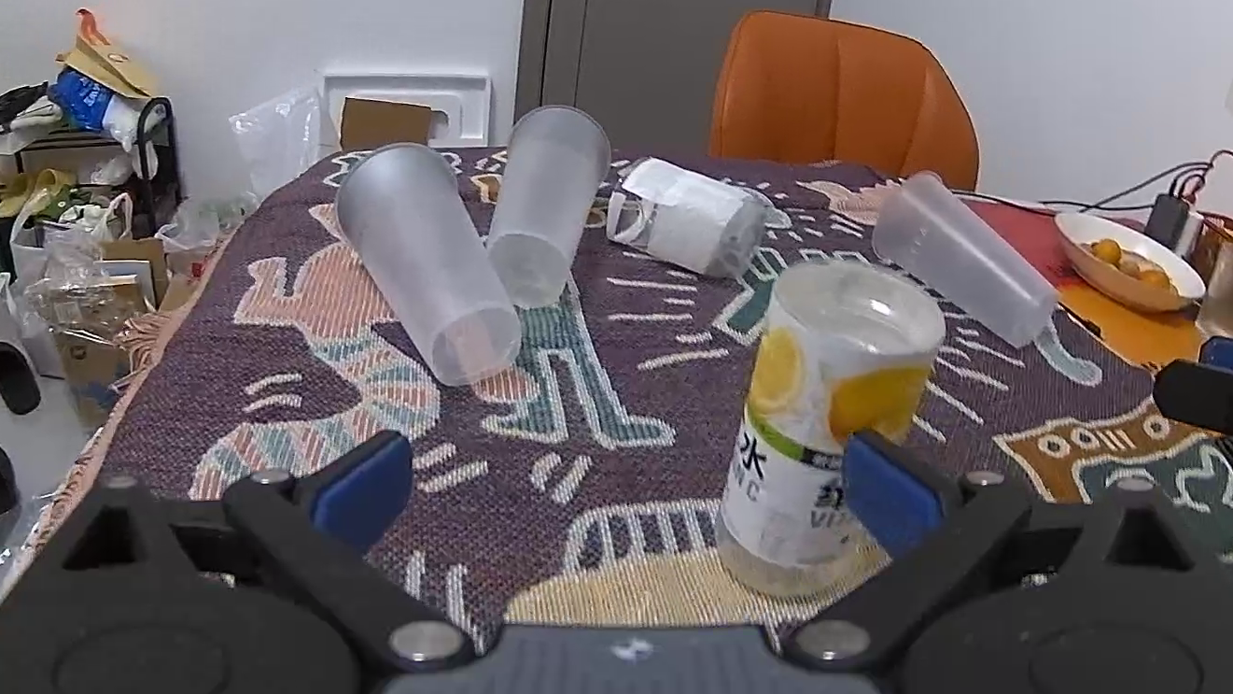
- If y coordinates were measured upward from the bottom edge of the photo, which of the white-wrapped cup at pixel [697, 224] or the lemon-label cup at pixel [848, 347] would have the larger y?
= the white-wrapped cup
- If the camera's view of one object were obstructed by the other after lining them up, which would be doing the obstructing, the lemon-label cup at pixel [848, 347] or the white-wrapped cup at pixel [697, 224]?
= the lemon-label cup
